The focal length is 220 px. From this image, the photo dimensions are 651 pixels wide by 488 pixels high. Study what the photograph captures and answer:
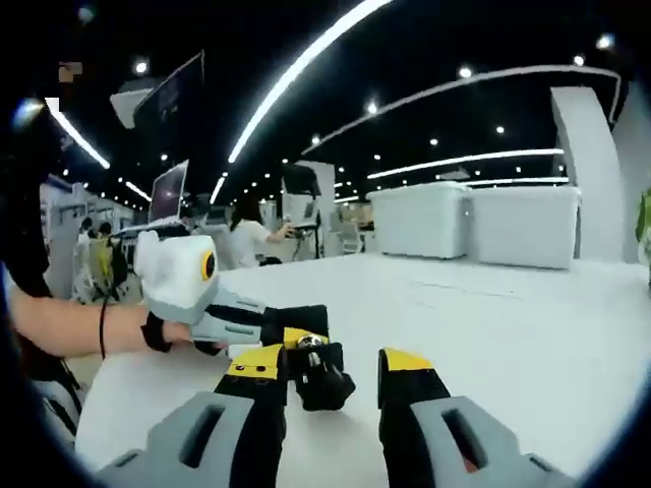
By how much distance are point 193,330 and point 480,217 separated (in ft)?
2.391

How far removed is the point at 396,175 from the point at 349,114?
2118 millimetres

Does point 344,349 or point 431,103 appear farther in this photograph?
point 431,103

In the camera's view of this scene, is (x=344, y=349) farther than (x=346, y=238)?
No

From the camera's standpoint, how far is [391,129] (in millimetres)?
3817

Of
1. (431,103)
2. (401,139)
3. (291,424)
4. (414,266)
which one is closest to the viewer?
(291,424)

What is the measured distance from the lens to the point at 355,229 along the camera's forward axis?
3.447 m

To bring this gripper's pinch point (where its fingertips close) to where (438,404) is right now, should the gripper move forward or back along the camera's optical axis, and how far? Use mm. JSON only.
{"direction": "back", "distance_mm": 77}

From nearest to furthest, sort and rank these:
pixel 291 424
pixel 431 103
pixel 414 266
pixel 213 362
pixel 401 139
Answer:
pixel 291 424 < pixel 213 362 < pixel 414 266 < pixel 431 103 < pixel 401 139

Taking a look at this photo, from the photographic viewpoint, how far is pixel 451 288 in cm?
38.6

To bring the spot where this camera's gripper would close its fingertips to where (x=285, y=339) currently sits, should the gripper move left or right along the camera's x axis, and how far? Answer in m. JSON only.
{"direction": "left", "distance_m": 0.056}

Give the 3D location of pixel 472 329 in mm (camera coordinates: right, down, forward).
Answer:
(170, 105, 211)

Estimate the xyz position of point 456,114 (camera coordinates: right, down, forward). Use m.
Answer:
(2.187, -2.364, 2.885)

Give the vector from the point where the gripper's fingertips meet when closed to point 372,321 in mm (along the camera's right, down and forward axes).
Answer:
(40, 49, 149)

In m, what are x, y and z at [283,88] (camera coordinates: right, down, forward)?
(-0.618, -1.876, 2.021)

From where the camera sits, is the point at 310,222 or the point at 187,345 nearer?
the point at 187,345

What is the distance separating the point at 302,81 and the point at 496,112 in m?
3.323

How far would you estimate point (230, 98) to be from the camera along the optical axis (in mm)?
2380

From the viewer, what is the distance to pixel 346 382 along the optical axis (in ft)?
0.353

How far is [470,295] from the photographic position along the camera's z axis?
0.329m

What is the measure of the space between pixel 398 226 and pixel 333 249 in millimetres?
2862

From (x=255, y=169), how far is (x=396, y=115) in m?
3.678

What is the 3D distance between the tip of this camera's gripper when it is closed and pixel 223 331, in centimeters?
11.4

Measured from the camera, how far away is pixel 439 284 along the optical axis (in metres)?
0.420

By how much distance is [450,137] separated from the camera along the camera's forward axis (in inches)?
145.26

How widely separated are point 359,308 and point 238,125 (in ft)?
13.194

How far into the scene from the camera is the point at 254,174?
16.847ft
